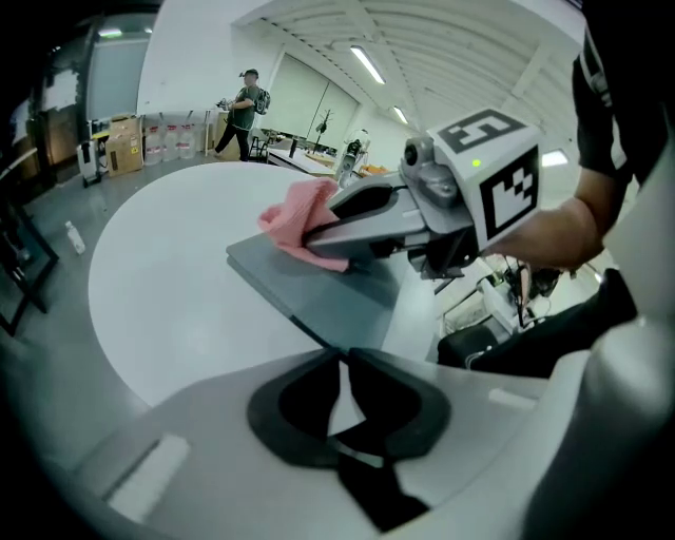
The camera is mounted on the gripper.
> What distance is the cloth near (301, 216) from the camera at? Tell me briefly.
In this image, the depth of the cloth near (301, 216) is roughly 11.3 centimetres.
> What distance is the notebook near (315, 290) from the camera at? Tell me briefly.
In this image, the depth of the notebook near (315, 290) is roughly 14.4 centimetres.
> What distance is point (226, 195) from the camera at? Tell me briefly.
In this image, the depth of point (226, 195) is roughly 20.3 centimetres.
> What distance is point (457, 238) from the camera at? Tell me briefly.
In this image, the depth of point (457, 238) is roughly 9.7 centimetres.
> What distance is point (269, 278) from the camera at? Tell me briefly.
In this image, the depth of point (269, 278) is roughly 13.3 centimetres.
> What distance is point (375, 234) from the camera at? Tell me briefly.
In this image, the depth of point (375, 234) is roughly 11.4 centimetres.
